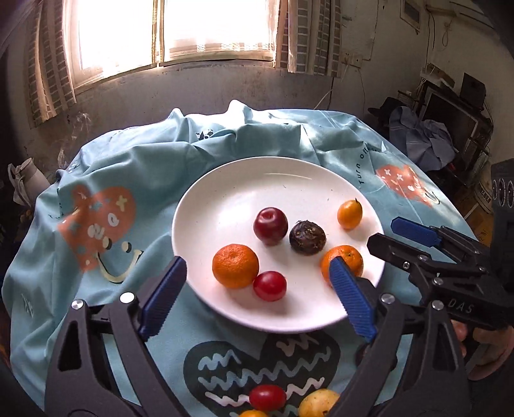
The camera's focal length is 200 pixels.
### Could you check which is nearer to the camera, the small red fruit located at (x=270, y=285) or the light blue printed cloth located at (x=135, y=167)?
the small red fruit

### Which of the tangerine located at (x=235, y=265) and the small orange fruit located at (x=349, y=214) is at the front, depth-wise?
the tangerine

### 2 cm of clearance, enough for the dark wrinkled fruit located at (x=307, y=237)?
no

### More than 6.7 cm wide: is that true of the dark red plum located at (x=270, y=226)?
no

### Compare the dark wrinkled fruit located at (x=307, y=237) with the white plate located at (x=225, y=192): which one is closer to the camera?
the dark wrinkled fruit

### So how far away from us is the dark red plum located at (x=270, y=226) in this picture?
20.7 cm

